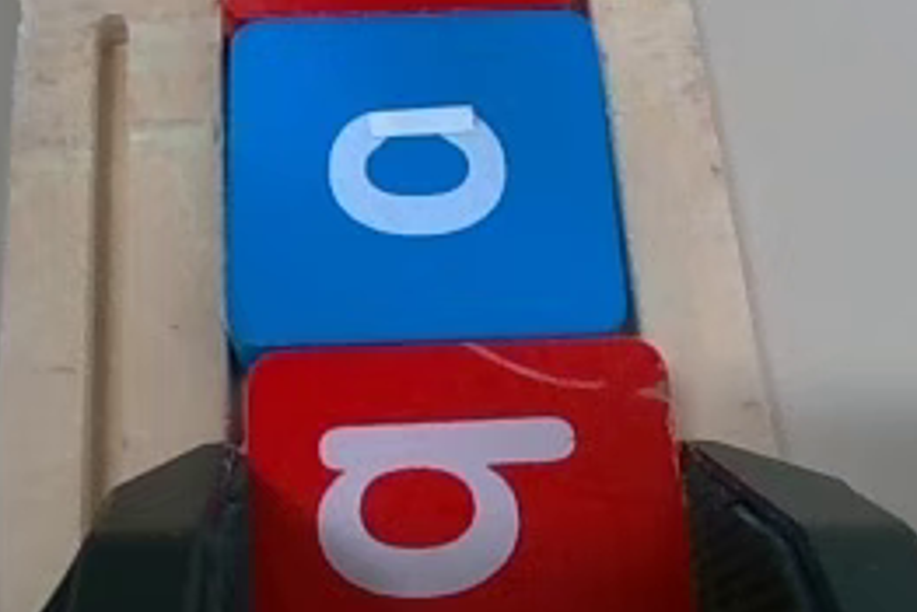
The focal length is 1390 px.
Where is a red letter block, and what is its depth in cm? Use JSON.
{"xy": [474, 592], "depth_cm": 9.0}
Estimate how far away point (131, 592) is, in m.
0.075
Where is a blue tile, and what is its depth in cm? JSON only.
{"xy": [397, 215], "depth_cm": 10.9}
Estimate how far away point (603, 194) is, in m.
0.110
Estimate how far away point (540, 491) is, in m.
0.093
